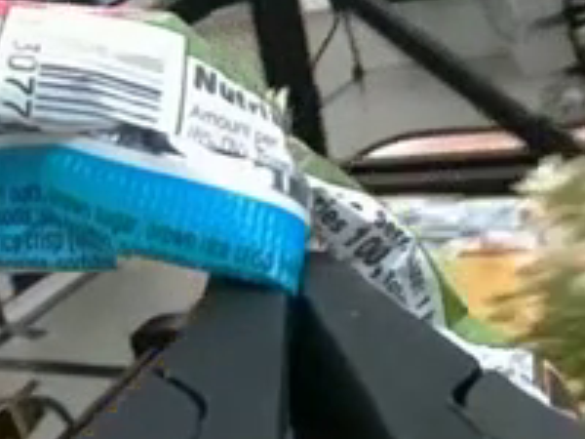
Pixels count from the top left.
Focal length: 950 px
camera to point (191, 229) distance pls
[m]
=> 0.091 meters
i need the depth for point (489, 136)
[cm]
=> 80.1 centimeters
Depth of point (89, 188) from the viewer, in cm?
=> 9.0 centimeters
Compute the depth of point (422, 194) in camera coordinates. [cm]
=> 75.2 centimeters
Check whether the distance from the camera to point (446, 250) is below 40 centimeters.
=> No
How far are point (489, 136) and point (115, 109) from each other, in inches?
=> 28.9 inches
